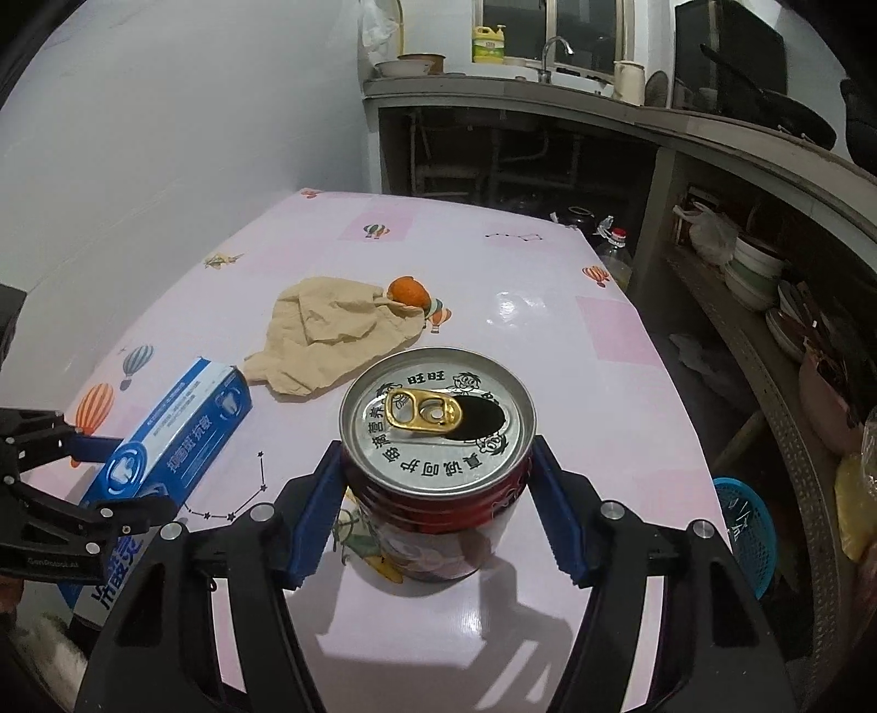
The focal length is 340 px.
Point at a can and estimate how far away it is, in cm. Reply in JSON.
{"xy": [437, 424], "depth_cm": 9.4}
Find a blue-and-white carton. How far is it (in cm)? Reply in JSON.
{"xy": [171, 449], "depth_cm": 14.5}
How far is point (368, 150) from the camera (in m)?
1.048
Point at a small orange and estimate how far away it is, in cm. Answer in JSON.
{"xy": [406, 290], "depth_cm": 29.0}
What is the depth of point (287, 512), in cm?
7.3
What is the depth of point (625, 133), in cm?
81.9
